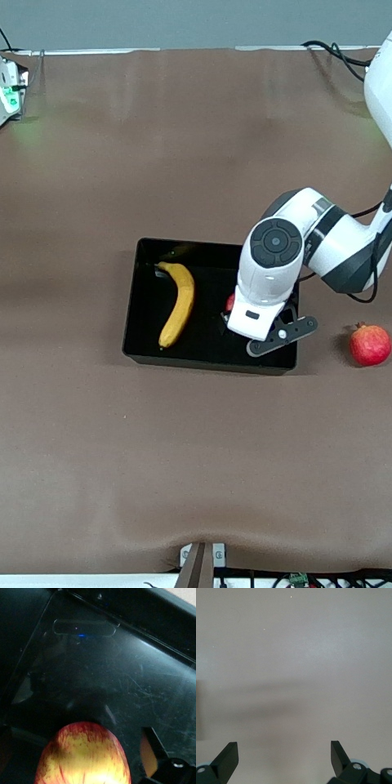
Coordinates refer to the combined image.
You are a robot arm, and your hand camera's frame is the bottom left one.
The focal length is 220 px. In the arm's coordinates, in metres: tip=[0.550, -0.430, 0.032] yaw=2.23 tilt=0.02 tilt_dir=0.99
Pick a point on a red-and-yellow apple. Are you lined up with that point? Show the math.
Red-and-yellow apple: at (82, 758)
Where the gripper would land: (76, 739)
Gap right in the image ≈ 0.006 m
Gap up in the image ≈ 0.004 m
Image right, in the arm's axes = (cos(yaw), sin(yaw)) = (cos(2.23), sin(2.23)) = (-0.612, 0.790)
Image up, in the arm's axes = (-sin(yaw), cos(yaw)) = (-0.790, -0.612)
Move = gap right × image right + gap up × image up = 0.006 × (-0.612, 0.790) + 0.004 × (-0.790, -0.612) = (-0.007, 0.002) m
Goal = tip + move = (0.550, -0.430) + (-0.007, 0.002) = (0.543, -0.428) m
Distance to move = √((-0.007)² + 0.002²) = 0.007 m
Lined up (within 0.02 m)? 0.007 < 0.02, so yes
